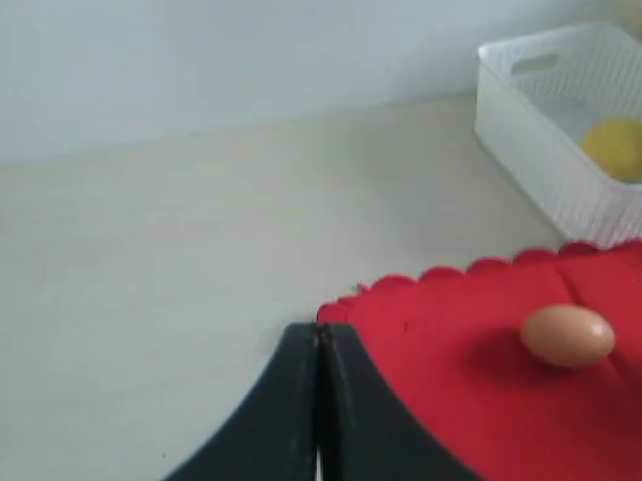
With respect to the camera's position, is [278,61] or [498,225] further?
[278,61]

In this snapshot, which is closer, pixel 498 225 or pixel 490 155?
pixel 498 225

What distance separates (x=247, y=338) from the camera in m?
0.437

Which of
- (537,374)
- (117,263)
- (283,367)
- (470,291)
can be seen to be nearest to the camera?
(283,367)

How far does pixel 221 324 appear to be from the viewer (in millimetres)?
446

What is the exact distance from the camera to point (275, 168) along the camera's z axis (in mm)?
565

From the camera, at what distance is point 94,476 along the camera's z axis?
1.227 ft

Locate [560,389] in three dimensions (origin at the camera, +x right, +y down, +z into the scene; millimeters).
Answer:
(156, 96, 396)

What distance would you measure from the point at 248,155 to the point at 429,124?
7.39 inches

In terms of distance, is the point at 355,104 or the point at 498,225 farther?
the point at 355,104

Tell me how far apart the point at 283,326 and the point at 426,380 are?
0.110 meters

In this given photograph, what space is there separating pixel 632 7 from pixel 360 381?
2.161 ft

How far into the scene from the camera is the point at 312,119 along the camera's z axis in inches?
24.27

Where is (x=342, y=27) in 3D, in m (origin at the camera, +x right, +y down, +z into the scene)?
(0.020, -0.201, 0.550)

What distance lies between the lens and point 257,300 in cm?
46.0

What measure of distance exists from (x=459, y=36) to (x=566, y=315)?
319mm

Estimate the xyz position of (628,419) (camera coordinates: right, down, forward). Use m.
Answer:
(0.192, 0.111, 0.381)

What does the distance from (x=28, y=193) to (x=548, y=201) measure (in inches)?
18.33

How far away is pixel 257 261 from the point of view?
48.6 cm

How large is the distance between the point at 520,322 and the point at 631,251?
0.117 meters

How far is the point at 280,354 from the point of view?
10.1 cm

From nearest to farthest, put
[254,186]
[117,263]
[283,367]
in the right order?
[283,367]
[117,263]
[254,186]

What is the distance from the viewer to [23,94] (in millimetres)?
531
